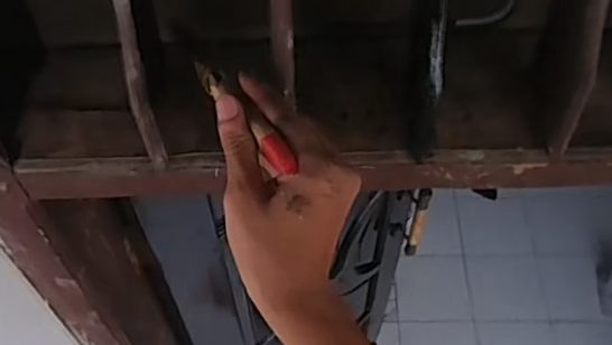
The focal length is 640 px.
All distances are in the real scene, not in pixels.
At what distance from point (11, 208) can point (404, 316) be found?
2377 millimetres

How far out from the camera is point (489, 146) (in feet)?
1.648

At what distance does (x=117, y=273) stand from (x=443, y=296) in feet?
7.215

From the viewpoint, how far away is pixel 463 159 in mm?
506

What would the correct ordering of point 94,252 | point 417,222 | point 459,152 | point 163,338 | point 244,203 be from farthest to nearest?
point 417,222
point 163,338
point 94,252
point 459,152
point 244,203

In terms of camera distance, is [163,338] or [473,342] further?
[473,342]

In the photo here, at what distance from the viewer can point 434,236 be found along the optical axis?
2.820 metres

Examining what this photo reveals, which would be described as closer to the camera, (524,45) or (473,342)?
(524,45)

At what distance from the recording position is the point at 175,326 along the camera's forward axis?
1.095 metres

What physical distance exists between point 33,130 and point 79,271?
0.631 ft

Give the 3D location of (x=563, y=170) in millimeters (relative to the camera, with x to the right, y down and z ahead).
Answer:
(203, -1, 508)

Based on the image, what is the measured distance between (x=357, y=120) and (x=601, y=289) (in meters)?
2.504

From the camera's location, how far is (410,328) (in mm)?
2593

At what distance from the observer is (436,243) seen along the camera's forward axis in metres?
2.808

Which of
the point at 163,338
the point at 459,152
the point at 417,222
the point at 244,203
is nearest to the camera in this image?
the point at 244,203

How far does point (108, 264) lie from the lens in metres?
0.738

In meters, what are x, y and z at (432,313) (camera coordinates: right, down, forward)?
(0.541, 0.604, 2.758)

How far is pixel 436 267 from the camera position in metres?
2.808

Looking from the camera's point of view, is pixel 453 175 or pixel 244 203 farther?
pixel 453 175

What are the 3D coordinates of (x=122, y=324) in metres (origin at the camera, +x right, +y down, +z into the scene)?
(-0.228, 0.189, 0.799)

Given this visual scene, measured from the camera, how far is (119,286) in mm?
785

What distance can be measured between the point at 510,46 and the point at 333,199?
0.276 meters

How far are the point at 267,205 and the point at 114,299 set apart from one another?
1.552ft
